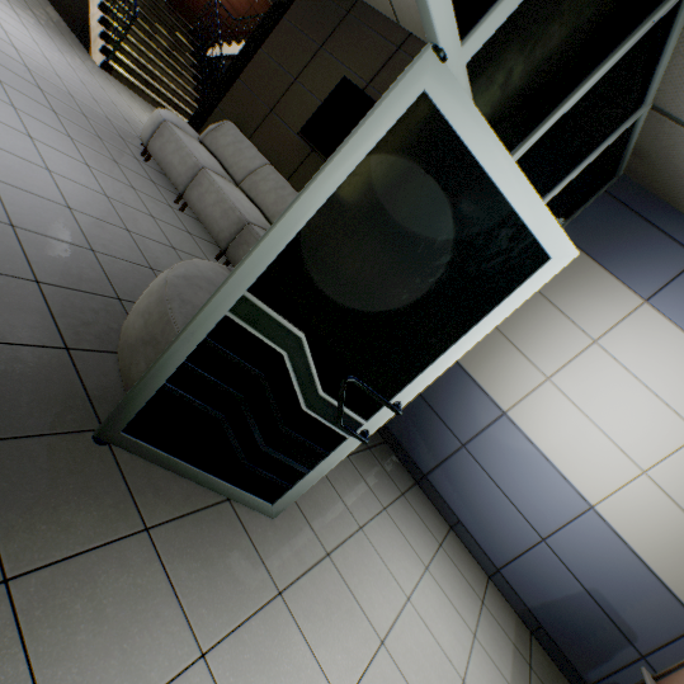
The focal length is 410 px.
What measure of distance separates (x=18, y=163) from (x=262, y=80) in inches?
150

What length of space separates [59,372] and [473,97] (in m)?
2.15

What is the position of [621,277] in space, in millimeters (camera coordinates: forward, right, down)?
(3622, 2416, -569)

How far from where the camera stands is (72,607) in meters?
1.27

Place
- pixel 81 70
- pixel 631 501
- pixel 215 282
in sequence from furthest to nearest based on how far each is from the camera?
pixel 81 70 → pixel 631 501 → pixel 215 282

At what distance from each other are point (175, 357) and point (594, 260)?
12.1ft

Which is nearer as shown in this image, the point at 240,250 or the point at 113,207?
the point at 113,207

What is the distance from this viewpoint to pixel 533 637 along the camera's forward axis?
142 inches

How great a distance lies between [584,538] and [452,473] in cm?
115

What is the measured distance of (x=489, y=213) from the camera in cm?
158

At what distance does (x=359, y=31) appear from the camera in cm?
499

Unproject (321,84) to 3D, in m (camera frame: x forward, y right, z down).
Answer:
(5.15, -0.27, -3.32)

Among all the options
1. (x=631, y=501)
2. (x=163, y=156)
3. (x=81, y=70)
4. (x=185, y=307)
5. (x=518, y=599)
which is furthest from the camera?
(x=81, y=70)

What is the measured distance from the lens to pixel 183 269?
7.07 ft

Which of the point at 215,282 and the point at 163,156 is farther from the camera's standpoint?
the point at 163,156

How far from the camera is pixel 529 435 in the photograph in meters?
3.80

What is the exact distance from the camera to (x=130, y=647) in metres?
1.31

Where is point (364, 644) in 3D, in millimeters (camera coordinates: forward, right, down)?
(2090, 110, 1525)

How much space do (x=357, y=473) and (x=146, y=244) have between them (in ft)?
8.78

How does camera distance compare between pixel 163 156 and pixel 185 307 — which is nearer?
pixel 185 307

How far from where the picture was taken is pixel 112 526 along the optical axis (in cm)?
154

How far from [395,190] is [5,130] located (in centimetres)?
348

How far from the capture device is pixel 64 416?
1.71 meters
